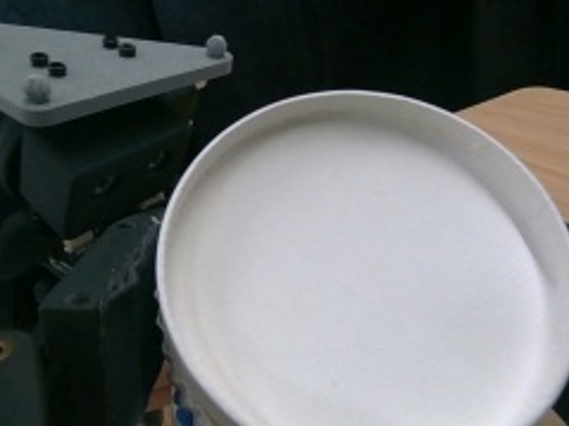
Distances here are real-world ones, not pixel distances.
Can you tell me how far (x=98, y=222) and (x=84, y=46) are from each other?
0.047 m

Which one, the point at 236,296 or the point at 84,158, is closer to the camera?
the point at 236,296

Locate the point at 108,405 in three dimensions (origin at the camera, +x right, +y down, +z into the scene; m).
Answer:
(-0.023, 0.025, 0.067)

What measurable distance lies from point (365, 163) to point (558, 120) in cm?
50.7

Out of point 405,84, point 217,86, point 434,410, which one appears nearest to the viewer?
point 434,410

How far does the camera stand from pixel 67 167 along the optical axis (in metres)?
0.122

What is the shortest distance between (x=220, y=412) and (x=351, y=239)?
0.102ft

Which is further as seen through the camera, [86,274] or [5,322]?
[5,322]

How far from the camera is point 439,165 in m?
0.084

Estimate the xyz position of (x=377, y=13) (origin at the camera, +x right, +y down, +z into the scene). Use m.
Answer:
(0.237, -0.508, 1.310)

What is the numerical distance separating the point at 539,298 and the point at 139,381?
60 millimetres

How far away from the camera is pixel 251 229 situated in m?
0.077

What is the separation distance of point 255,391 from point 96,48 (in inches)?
4.16

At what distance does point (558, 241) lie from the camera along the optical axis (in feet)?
0.246

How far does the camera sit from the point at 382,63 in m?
1.373

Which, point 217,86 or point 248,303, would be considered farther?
point 217,86

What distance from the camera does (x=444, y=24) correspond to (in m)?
1.418

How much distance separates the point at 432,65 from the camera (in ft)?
4.793

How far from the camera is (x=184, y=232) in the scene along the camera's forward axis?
0.243ft

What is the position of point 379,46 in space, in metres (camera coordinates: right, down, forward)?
(0.250, -0.436, 1.351)

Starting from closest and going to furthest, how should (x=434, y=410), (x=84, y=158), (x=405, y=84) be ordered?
(x=434, y=410) < (x=84, y=158) < (x=405, y=84)

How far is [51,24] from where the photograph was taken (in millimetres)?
1036

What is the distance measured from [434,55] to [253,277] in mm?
1507
